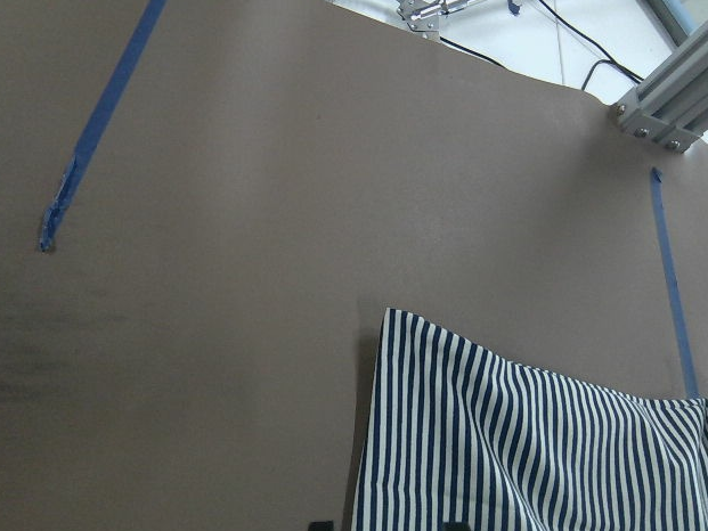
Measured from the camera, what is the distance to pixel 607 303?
36.0 centimetres

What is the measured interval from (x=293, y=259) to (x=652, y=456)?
241 mm

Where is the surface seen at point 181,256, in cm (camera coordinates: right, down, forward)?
(-9.1, -0.5, 28.0)

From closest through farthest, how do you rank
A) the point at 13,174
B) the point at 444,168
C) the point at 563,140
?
the point at 13,174 → the point at 444,168 → the point at 563,140

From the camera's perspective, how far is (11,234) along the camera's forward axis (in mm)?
258

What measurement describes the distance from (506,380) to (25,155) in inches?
11.36

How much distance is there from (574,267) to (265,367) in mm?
225

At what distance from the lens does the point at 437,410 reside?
285 millimetres

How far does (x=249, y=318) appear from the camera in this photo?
0.909 feet

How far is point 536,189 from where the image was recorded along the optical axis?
1.273ft

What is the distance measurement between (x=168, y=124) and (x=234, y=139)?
0.127ft

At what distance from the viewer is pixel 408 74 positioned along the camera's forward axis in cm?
39.9

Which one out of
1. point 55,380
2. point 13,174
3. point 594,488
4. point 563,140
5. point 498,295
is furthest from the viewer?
point 563,140

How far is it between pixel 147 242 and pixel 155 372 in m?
0.07

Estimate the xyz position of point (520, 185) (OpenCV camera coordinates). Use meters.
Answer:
(0.121, -0.058, 0.385)

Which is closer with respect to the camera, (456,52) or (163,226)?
(163,226)

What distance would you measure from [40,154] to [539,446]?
1.026 feet

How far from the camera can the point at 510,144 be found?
0.40 meters

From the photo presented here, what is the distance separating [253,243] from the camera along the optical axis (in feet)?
0.97

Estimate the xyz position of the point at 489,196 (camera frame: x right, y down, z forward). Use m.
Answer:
(0.095, -0.048, 0.370)

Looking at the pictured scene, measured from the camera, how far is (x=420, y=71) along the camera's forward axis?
40.5 centimetres

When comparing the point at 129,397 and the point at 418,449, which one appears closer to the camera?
the point at 129,397
